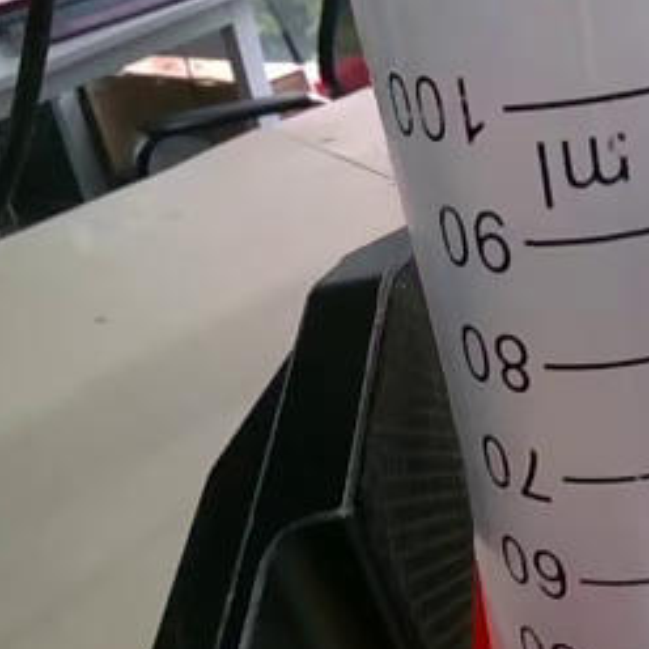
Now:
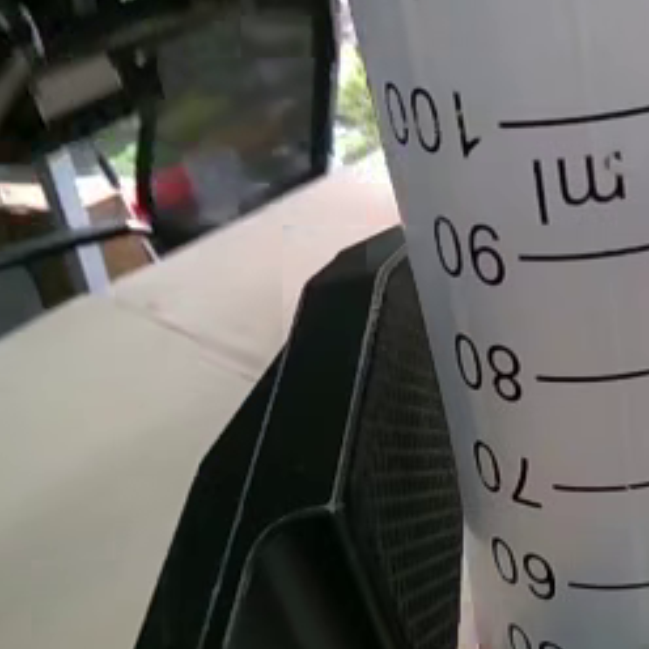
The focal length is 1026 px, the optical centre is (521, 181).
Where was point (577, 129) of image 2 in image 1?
moved
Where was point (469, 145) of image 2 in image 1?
moved
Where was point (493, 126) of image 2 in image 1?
moved
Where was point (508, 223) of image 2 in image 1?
moved
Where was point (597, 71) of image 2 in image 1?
moved
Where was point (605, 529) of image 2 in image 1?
moved
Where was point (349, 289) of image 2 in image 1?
on the gripper
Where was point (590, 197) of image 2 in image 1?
moved
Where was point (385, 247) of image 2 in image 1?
on the gripper
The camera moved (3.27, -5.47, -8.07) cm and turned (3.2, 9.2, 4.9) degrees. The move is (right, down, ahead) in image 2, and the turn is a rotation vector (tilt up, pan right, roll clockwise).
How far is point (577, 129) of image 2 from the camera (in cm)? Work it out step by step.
In image 1: it moved, so can't triangulate
Depth by eye ≈ 6.9 cm
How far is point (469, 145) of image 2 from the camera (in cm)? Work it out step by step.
In image 1: it moved, so can't triangulate
Depth by eye ≈ 7.2 cm
